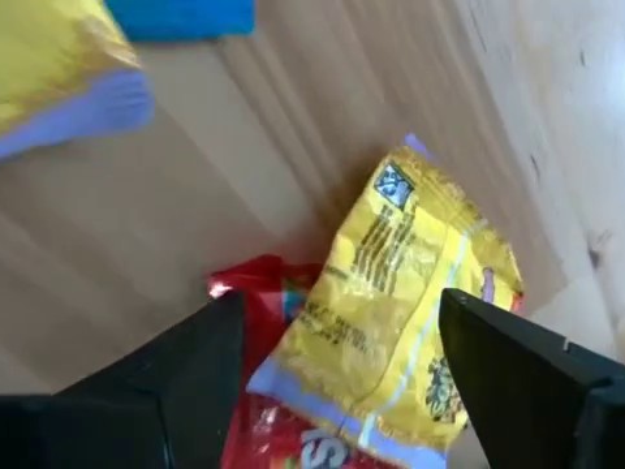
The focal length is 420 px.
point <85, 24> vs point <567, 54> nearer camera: Point <85, 24>
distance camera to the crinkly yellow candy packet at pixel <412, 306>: 11.6 cm
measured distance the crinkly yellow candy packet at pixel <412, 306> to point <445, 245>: 2.0 cm
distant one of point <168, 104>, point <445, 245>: Point <445, 245>
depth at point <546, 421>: 6.6 cm
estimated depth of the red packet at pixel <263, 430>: 11.6 cm
